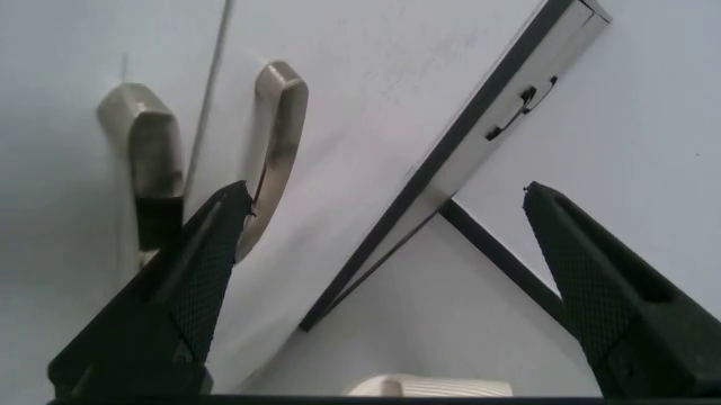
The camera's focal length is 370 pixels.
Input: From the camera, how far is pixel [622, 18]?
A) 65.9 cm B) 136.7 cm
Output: A)
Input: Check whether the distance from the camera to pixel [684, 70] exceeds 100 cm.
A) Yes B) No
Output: B)
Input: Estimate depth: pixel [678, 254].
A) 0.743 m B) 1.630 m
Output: A)
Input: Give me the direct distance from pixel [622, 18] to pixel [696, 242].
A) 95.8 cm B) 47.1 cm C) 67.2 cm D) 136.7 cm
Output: B)
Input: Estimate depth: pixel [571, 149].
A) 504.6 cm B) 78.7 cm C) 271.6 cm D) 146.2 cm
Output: B)
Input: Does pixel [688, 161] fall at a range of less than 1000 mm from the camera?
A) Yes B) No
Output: A)
